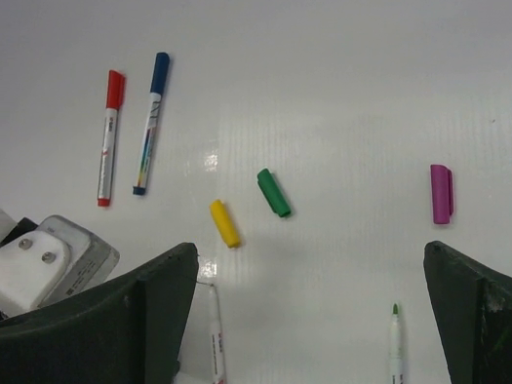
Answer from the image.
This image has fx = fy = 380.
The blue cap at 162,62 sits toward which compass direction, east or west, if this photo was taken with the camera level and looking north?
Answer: West.
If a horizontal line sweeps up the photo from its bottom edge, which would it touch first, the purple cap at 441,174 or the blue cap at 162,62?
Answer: The purple cap.
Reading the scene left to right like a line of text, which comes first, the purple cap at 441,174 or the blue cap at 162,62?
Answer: The blue cap.
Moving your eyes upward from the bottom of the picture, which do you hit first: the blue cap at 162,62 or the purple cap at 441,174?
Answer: The purple cap.
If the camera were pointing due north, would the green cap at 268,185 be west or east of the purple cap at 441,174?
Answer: West.
